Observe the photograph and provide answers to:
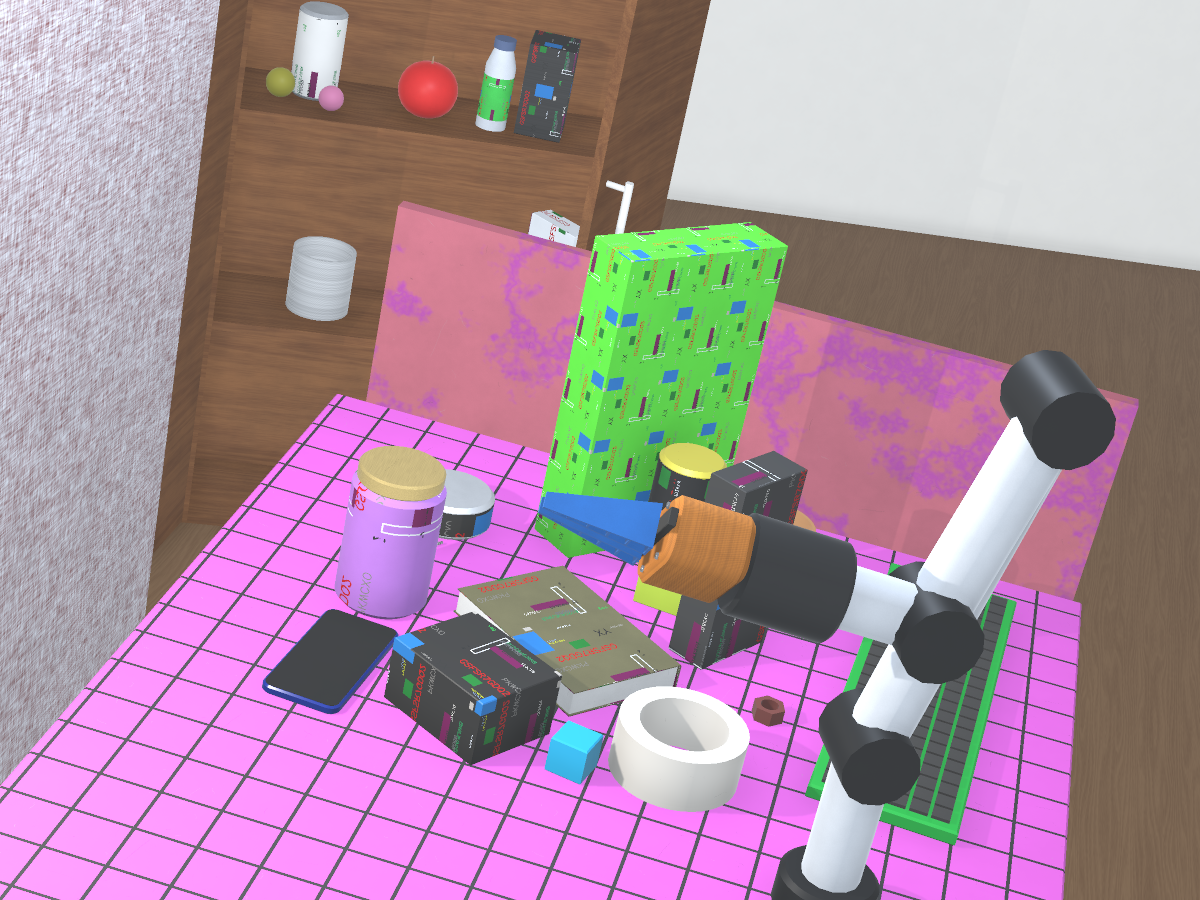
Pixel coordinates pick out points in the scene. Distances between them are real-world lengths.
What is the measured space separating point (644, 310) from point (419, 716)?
446 millimetres

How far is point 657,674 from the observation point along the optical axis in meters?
1.968

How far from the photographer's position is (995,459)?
155.7 centimetres

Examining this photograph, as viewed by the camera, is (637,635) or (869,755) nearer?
(869,755)

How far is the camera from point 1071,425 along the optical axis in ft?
5.026

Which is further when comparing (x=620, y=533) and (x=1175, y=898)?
(x=1175, y=898)

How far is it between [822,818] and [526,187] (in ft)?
5.729

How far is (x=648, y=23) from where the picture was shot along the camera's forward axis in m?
2.790

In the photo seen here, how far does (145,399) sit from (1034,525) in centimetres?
96.7

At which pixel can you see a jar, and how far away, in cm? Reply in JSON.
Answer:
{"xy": [391, 532], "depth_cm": 194.9}

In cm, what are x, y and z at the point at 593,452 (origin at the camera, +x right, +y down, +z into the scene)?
(-0.6, 0.2, 210.9)

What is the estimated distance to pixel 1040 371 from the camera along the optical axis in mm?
1553

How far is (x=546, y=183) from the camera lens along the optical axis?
10.785ft

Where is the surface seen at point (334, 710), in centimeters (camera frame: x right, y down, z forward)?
(-21.9, 21.5, 184.8)

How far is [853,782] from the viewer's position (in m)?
1.648

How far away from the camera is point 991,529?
5.079 ft

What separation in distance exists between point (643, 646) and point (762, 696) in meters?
0.117

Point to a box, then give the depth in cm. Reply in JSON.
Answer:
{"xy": [659, 358], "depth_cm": 210.2}

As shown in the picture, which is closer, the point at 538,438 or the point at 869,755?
the point at 869,755
